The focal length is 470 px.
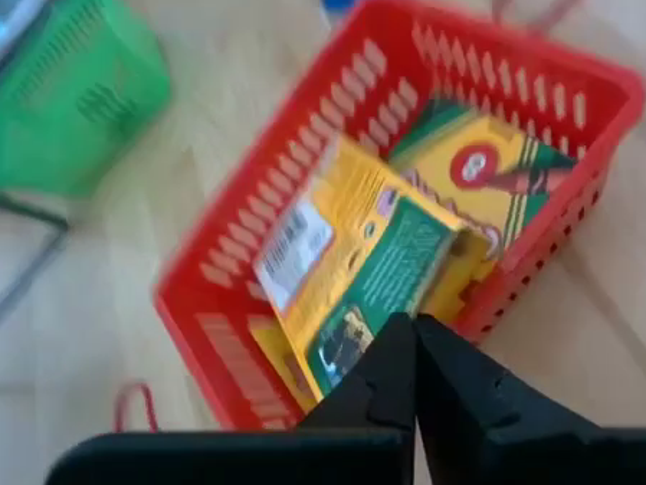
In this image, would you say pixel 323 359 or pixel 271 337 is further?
pixel 271 337

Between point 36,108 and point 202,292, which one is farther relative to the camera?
point 36,108

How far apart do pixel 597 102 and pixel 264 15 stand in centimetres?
25.3

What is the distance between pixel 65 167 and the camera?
0.358 metres

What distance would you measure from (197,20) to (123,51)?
0.080 m

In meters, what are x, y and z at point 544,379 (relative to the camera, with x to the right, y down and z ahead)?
(0.075, 0.046, 0.150)

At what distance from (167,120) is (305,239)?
0.729 ft

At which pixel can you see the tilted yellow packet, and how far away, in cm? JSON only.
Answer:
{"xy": [353, 323], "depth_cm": 14.6}

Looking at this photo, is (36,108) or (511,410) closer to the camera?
(511,410)

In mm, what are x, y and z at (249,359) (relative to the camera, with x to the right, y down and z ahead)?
(-27, 44, 180)

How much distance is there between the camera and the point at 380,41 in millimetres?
187

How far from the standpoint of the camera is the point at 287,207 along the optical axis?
20.0 centimetres

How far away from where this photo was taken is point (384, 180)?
15.6cm

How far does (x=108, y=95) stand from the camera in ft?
1.086

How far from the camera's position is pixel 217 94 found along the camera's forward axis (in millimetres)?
321

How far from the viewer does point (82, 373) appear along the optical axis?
1.036 feet

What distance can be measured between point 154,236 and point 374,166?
199 mm

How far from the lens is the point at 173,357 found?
0.877ft
